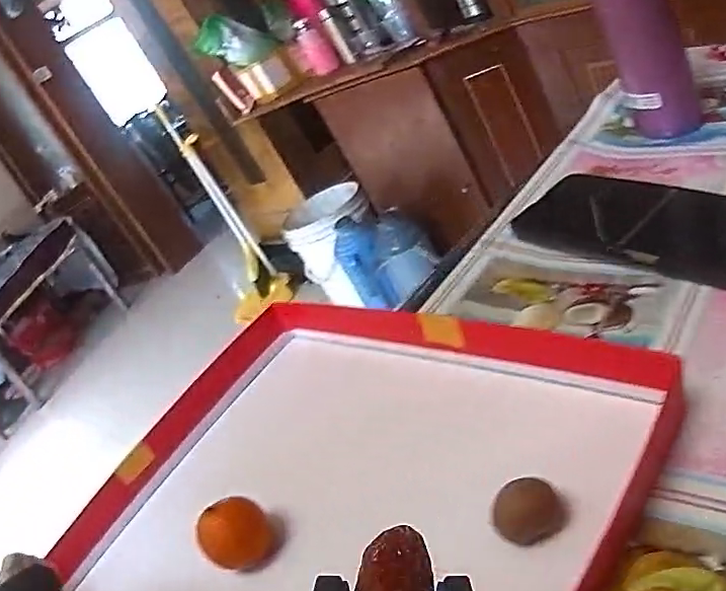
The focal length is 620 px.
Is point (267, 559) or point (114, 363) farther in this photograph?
point (114, 363)

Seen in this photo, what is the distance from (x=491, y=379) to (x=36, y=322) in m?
4.070

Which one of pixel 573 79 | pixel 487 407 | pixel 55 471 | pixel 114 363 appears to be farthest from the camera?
pixel 114 363

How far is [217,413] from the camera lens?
0.374m

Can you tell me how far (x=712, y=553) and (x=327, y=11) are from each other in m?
1.824

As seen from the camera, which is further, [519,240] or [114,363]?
[114,363]

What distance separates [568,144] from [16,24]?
377.5cm

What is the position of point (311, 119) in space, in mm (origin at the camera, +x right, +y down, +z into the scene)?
(-187, -649, 2211)

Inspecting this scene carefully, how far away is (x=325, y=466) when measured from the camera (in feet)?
0.966

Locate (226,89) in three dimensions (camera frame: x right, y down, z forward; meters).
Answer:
(-0.450, -0.702, 1.979)

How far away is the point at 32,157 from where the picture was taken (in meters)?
4.344

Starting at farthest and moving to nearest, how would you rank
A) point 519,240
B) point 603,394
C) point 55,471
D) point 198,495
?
1. point 55,471
2. point 519,240
3. point 198,495
4. point 603,394

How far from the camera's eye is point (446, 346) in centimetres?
31.3

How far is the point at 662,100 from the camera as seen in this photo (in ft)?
1.428

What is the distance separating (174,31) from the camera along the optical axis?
2019 millimetres

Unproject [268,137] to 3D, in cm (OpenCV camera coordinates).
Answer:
(-32.5, -56.1, 212.4)

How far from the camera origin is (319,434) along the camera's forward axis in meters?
0.316

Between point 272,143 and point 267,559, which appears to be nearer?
point 267,559

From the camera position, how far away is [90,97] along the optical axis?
3435 millimetres

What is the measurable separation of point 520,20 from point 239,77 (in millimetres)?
972

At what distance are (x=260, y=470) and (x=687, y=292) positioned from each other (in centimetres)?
24.2

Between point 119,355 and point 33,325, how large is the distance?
1.059m

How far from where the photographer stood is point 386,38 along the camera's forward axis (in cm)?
168.3
